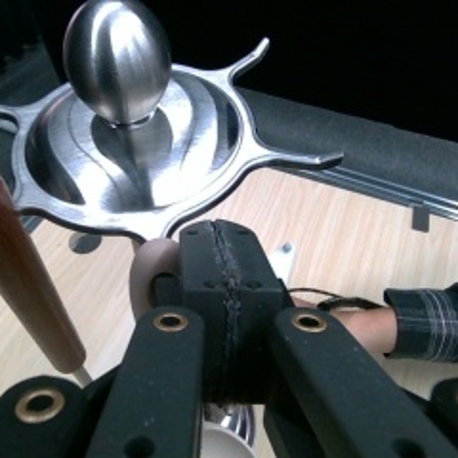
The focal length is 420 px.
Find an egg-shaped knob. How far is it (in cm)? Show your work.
Pixel: (117, 52)
Edge pixels: (63, 62), (170, 62)
Size in the image = 170 − 63 = 107 px
Real size ≈ 3.2 cm
Distance from the camera = focal length × real size ÷ size in the image = 420 × 3.2 ÷ 107 = 12.6 cm
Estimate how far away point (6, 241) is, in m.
0.122
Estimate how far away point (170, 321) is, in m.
0.072
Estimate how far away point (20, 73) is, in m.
2.295
